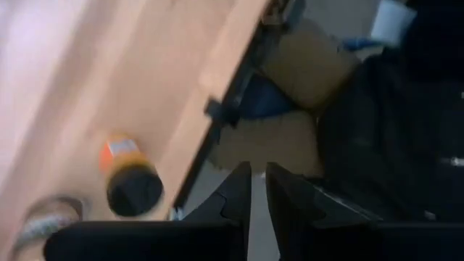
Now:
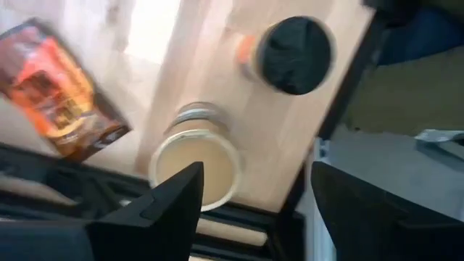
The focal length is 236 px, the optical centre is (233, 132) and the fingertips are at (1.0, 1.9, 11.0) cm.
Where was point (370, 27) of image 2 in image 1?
[208, 134]
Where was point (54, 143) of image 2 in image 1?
out of view
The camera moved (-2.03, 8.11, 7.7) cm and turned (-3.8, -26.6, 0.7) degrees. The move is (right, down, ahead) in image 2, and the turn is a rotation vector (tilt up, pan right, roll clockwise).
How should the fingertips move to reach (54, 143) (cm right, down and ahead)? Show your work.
Match in image 1: out of view, so can't triangulate
Estimated depth ≈ 23.7 cm
Right of the camera ≈ -18.3 cm
Down from the camera ≈ 1.1 cm
From the fingertips = (right, down, depth) - fingertips = (-18.3, 1.1, 23.7) - (1.0, 1.9, 11.0) = (-19.3, -0.8, 12.7) cm
Is that point where the fingertips would close? no
